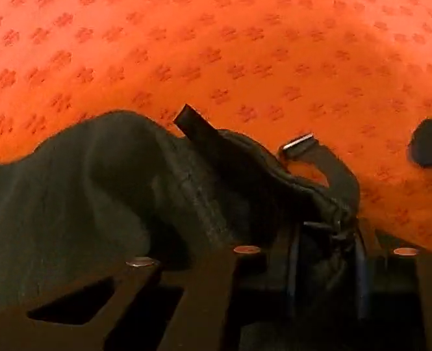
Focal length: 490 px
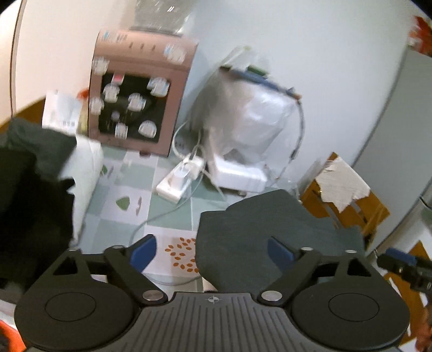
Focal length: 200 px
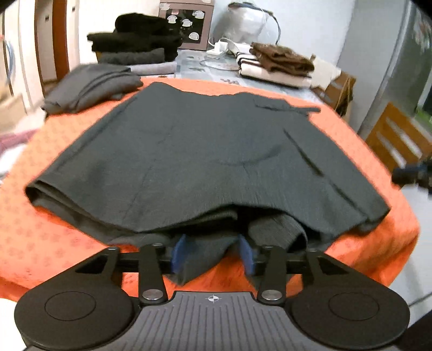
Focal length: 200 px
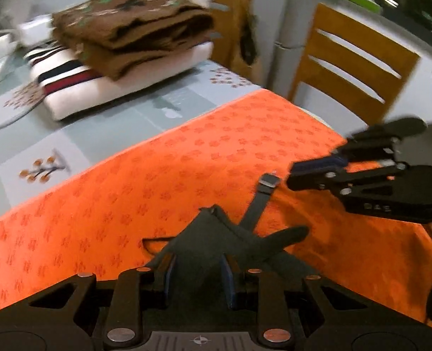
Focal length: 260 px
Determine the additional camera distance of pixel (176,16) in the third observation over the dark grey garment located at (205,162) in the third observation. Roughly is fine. 0.47 m
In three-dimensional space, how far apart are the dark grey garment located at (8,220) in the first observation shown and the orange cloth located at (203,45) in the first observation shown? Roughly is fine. 0.16 m
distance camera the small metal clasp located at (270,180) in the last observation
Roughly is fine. 0.28 m
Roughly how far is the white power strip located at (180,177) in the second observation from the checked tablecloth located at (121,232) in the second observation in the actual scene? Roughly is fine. 0.17 m
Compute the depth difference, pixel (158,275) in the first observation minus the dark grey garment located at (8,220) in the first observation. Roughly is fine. -0.11 m
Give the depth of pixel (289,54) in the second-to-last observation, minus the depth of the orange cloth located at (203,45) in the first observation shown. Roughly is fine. 0.31 m
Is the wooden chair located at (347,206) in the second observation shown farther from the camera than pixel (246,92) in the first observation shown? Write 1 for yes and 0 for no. 1
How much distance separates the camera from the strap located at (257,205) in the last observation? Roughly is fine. 0.26 m
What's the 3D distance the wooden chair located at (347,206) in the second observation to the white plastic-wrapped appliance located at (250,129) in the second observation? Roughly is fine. 0.67 m
